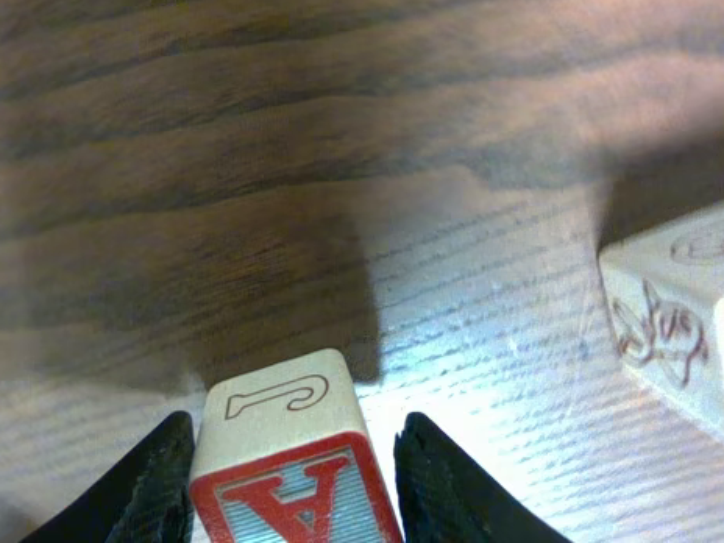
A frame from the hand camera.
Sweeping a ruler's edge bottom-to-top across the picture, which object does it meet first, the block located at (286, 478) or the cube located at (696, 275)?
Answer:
the block
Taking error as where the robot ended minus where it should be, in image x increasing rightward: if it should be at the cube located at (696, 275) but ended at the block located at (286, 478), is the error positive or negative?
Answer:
negative
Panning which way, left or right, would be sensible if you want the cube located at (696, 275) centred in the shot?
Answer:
right
